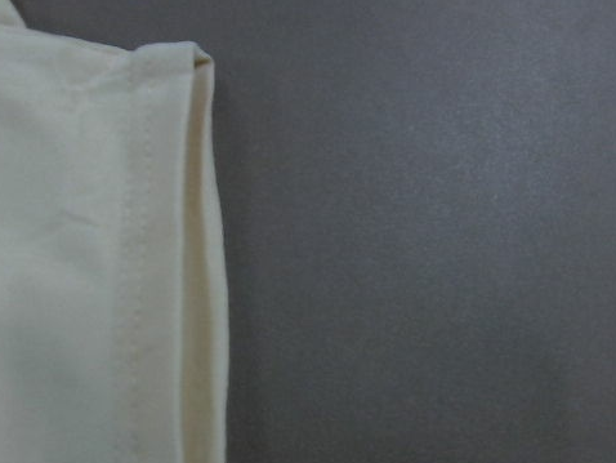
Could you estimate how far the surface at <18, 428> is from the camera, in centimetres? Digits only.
13.9

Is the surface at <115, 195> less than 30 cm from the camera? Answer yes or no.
Yes.

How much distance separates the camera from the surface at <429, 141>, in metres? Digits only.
0.180

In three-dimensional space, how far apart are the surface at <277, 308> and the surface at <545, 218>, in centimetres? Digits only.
8.5

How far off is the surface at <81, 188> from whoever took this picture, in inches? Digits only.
6.0

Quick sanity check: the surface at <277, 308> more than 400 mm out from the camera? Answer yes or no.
No.

